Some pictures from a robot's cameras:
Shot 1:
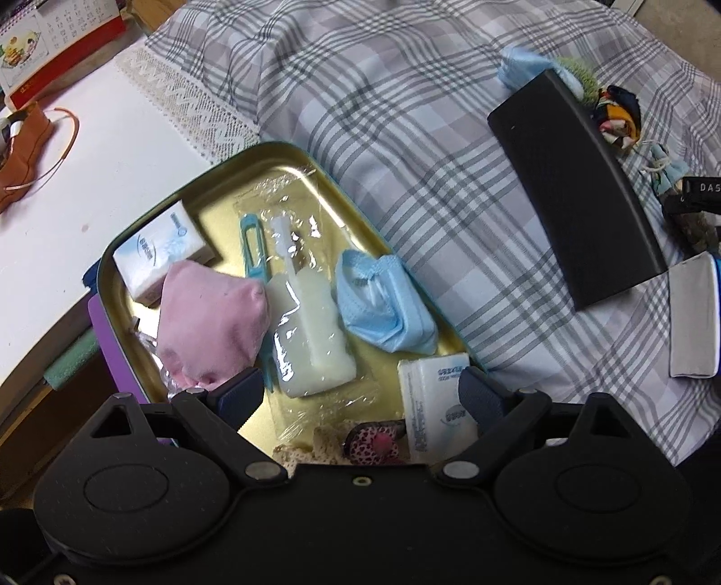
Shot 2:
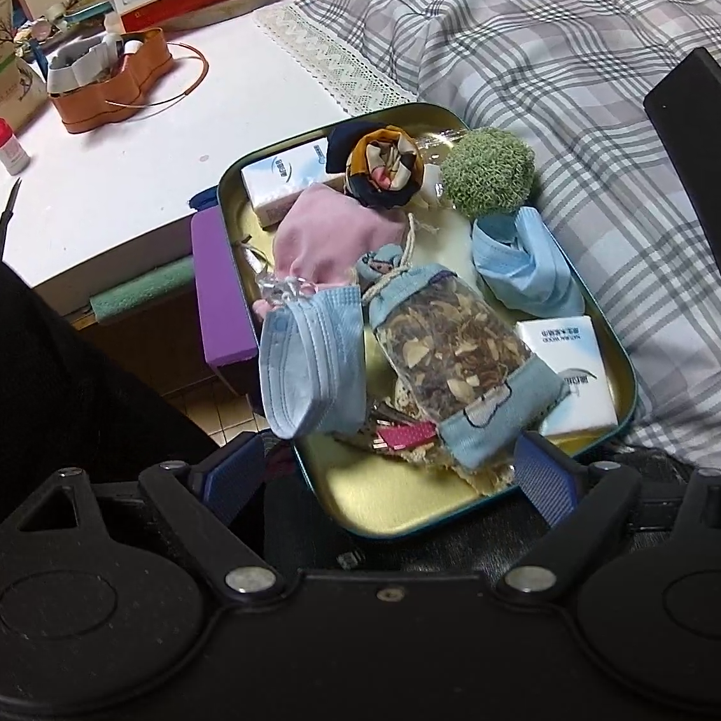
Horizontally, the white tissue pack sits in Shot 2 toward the right.
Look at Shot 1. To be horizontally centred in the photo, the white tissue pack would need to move right.
